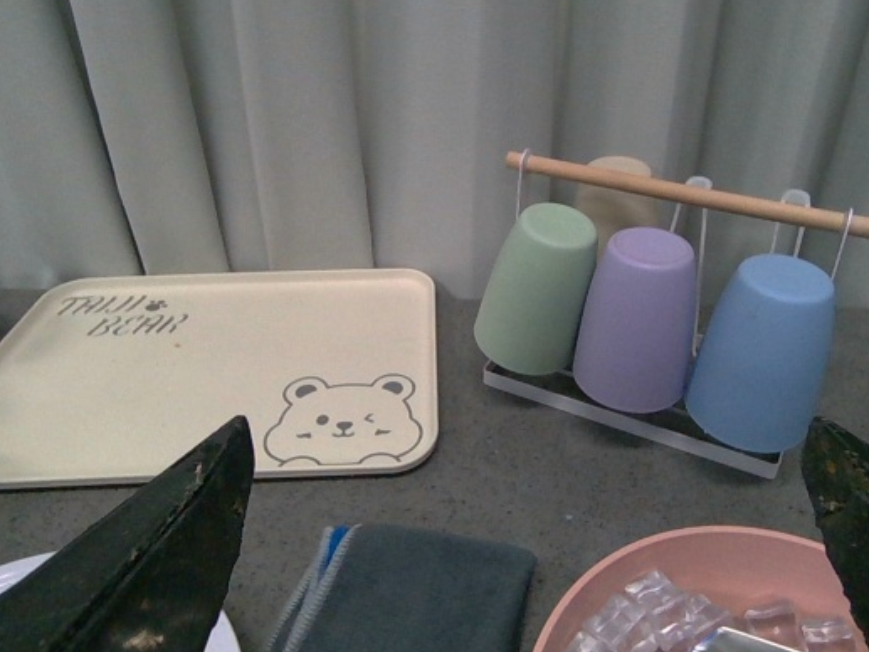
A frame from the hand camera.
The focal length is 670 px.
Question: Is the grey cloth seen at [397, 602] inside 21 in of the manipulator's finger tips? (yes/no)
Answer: yes

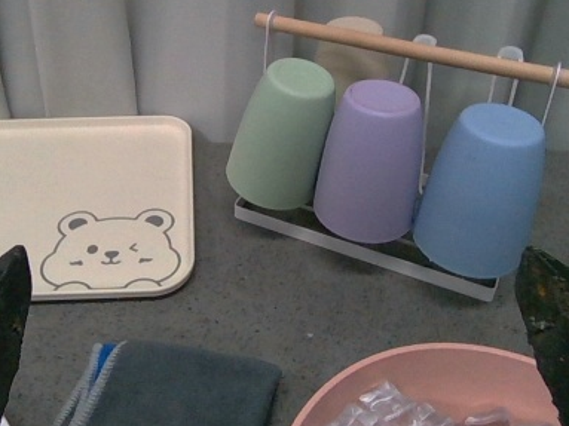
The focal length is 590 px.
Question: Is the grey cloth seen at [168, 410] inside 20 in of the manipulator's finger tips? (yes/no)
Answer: yes

